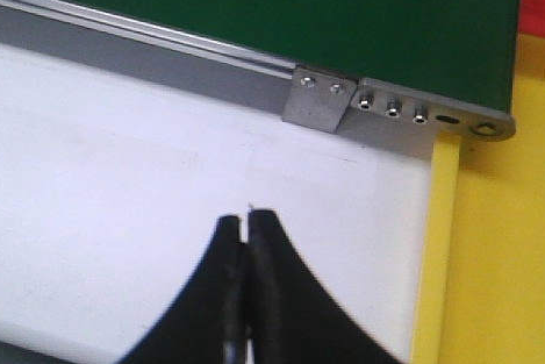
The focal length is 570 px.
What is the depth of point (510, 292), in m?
0.316
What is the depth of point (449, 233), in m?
0.305
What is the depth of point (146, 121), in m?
0.353
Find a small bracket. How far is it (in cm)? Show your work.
Location: (321, 94)
Edges: (290, 92), (346, 107)
Apparent span = √((346 − 290)² + (107 − 92)²) = 58 px
Physical span ≈ 3.2 cm
Depth = focal length × physical span ÷ apparent span = 570 × 3.2 ÷ 58 = 31.4 cm
